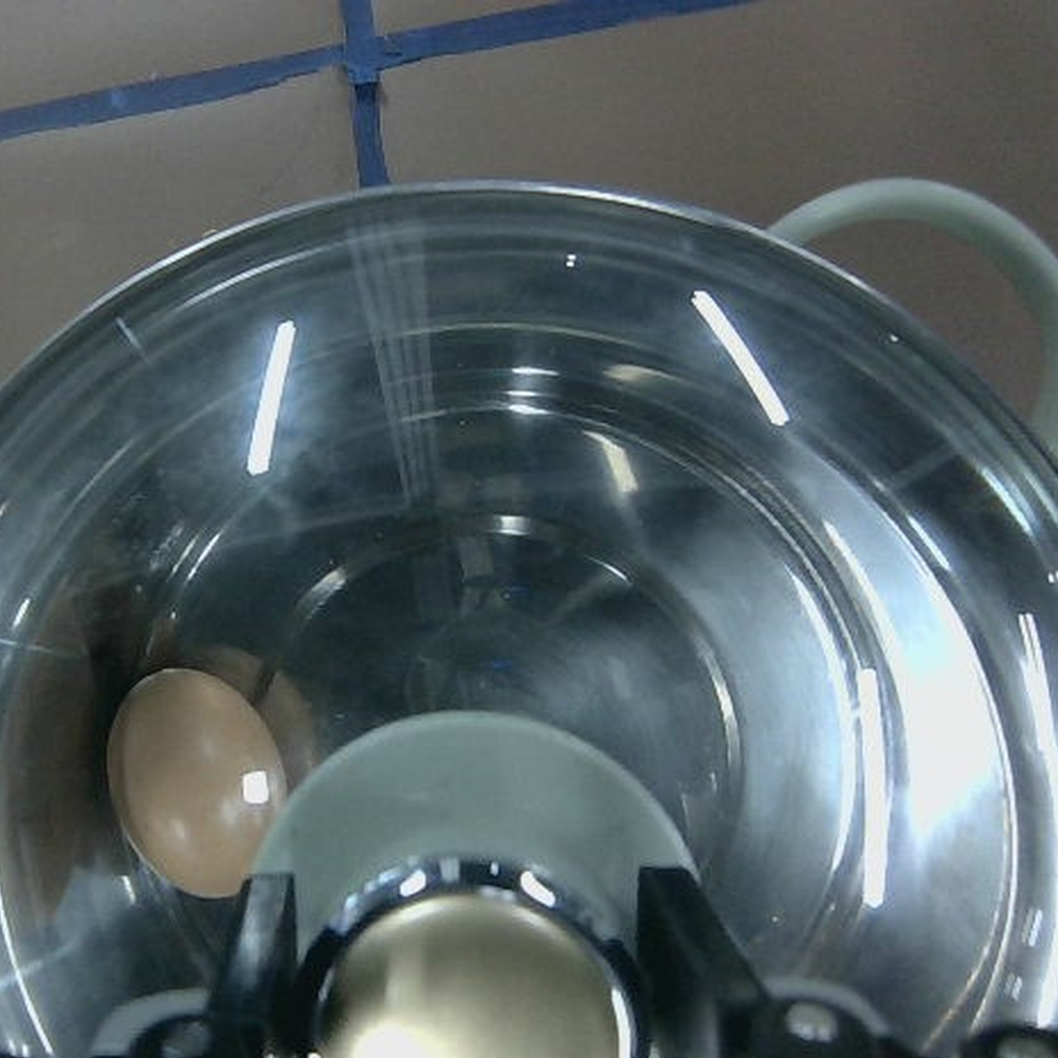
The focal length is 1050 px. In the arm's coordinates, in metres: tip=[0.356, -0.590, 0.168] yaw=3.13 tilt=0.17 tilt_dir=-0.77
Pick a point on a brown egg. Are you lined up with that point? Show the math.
Brown egg: at (194, 767)
Where the gripper would land: (469, 934)
Error right in the image ≈ -0.073 m
Error up in the image ≈ 0.007 m
Image right, in the arm's axes = (cos(yaw), sin(yaw)) = (cos(3.13), sin(3.13)) = (-1.000, 0.012)
Image up, in the arm's axes = (-sin(yaw), cos(yaw)) = (-0.012, -1.000)
Move = error right * image right + error up * image up = -0.073 * (-1.000, 0.012) + 0.007 * (-0.012, -1.000) = (0.073, -0.008) m
New position = tip + move = (0.356, -0.590) + (0.073, -0.008) = (0.429, -0.598) m
Distance to move = sqrt(0.073^2 + (-0.008)^2) = 0.073 m
Lined up (within 0.02 m)? 0.073 >= 0.02, so no
